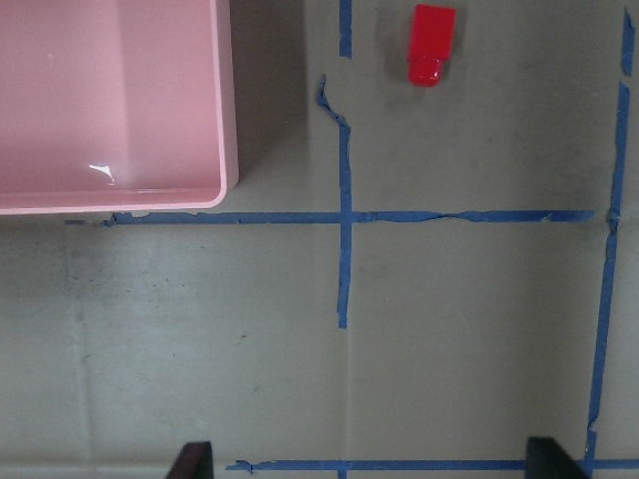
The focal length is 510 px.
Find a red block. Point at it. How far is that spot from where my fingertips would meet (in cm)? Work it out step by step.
Where the fingertips would meet: pixel (366, 450), depth ≈ 16.0 cm
Red block: pixel (430, 42), depth ≈ 40.0 cm
Ahead = object depth − fingertip depth = 40.0 − 16.0 = 24.0 cm
Right of the fingertips ≈ 6.8 cm
Down from the fingertips ≈ -23.1 cm
Straight-line distance = √(ahead² + right² + down²) = √(24.0² + 6.8² + (-23.1)²) = 34.0 cm
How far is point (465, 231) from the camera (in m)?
0.46
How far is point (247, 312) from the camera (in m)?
0.47
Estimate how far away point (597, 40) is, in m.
0.43
